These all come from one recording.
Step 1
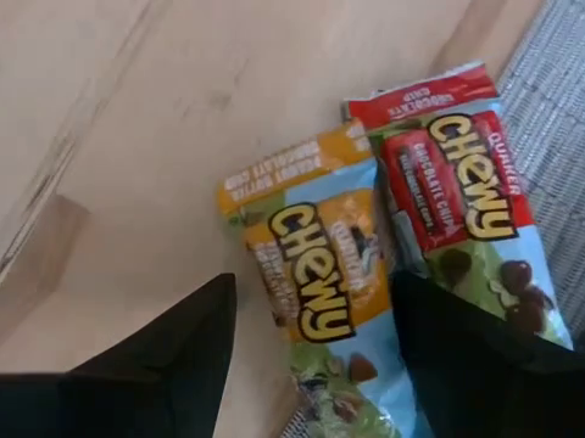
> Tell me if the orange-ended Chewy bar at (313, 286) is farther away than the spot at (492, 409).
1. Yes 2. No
1
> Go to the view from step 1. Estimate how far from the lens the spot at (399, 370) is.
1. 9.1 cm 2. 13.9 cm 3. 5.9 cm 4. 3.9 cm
1
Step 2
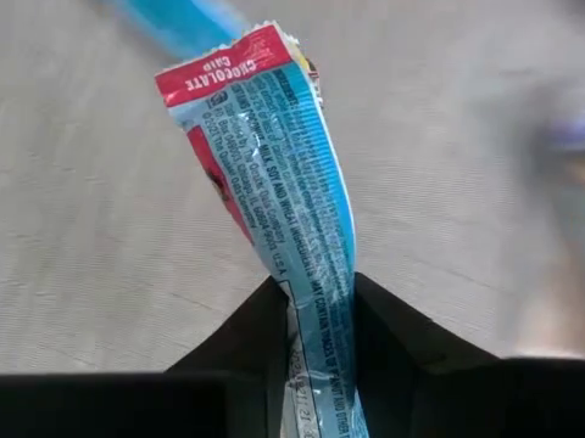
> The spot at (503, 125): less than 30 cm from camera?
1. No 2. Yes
2
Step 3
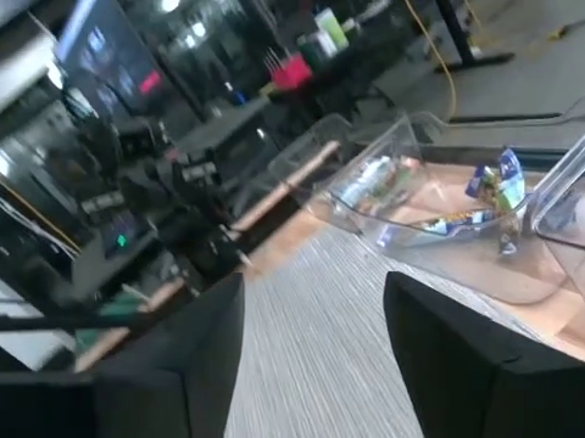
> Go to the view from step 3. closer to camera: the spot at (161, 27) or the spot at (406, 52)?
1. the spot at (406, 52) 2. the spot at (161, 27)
2
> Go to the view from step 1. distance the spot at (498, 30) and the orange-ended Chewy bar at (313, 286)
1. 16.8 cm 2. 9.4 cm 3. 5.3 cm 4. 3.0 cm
2
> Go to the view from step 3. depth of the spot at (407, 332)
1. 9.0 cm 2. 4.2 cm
1
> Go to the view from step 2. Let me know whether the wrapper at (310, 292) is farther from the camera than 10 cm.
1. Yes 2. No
2
